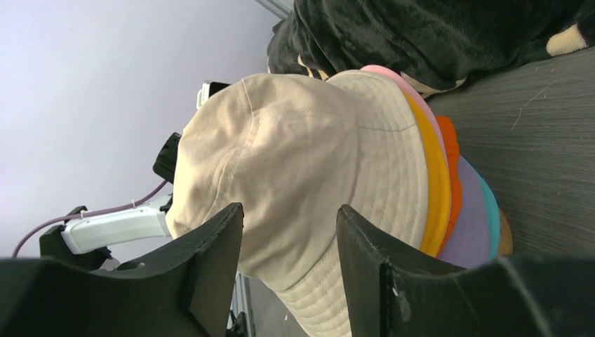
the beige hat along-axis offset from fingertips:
7.1 cm
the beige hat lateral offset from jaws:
0.8 cm right
